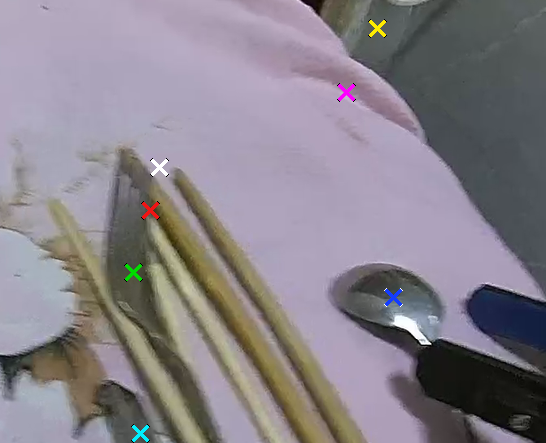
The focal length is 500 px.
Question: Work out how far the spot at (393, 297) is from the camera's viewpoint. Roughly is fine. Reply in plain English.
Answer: I'd say 18 centimeters.

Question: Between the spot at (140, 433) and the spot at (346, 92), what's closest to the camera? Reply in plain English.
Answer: The spot at (140, 433) is closer.

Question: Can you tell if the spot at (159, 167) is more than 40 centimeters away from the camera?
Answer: No

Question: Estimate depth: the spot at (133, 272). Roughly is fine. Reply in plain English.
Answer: 16 centimeters or so.

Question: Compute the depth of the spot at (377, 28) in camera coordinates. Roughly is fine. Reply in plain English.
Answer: 89 centimeters, roughly.

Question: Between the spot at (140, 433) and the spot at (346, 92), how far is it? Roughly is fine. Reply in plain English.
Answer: I get 24 centimeters.

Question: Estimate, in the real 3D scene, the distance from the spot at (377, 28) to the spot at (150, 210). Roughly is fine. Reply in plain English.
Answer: Estimated: 84 centimeters.

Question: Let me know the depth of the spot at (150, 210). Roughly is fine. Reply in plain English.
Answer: About 18 centimeters.

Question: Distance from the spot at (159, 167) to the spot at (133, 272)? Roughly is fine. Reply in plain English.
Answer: It comes to 6 centimeters.

